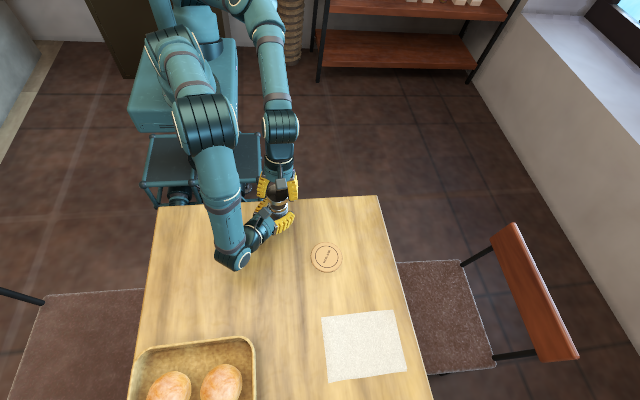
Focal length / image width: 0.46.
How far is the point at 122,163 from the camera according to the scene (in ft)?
6.099

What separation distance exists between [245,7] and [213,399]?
2.842 feet

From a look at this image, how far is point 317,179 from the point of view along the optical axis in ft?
6.451

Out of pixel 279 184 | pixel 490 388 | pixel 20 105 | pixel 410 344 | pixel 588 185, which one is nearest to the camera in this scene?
pixel 279 184

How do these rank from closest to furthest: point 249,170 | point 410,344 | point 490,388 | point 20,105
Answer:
1. point 410,344
2. point 249,170
3. point 490,388
4. point 20,105

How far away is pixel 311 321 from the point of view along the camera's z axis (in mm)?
795

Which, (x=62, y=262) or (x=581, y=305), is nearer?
(x=62, y=262)

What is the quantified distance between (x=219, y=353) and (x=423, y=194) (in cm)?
162.6

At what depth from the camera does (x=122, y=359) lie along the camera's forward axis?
3.074 ft

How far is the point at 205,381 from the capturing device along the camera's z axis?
2.155 ft

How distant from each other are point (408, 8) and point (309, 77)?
871 millimetres

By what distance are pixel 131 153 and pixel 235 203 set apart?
1684mm

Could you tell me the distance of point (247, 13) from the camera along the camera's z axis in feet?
2.288

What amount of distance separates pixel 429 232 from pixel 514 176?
885mm

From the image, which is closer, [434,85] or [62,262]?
[62,262]

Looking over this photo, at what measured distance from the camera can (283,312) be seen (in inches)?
31.44

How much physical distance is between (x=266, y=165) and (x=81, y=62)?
249.8 cm

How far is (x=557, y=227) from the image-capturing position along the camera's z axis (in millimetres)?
1986

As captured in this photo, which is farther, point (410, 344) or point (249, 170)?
point (249, 170)

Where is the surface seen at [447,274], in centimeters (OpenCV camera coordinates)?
(51.1, 29.8, 121.4)

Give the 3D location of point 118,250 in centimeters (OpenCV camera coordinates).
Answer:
(-104.7, 26.2, 157.5)

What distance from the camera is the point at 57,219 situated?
63.98 inches

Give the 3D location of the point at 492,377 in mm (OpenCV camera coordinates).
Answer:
(831, 855, 1461)
